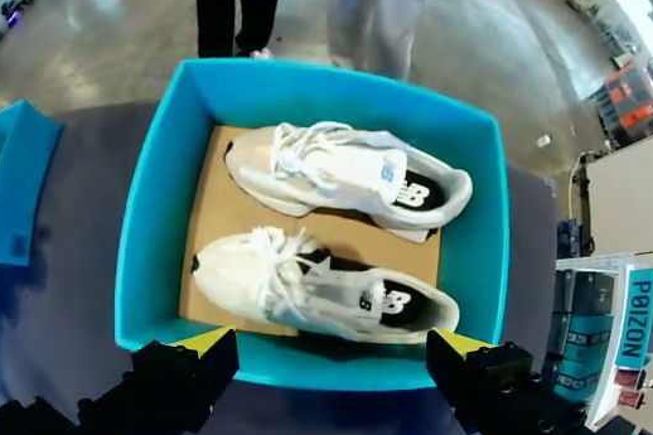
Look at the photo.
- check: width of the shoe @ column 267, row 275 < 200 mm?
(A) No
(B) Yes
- B
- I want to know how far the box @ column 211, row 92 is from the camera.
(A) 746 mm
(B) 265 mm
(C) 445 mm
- B
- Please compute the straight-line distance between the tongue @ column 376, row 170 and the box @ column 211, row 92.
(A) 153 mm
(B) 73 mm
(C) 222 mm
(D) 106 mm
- C
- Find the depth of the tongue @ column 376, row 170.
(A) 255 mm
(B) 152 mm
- A
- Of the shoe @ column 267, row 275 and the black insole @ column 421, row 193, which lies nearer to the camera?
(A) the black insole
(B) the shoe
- B
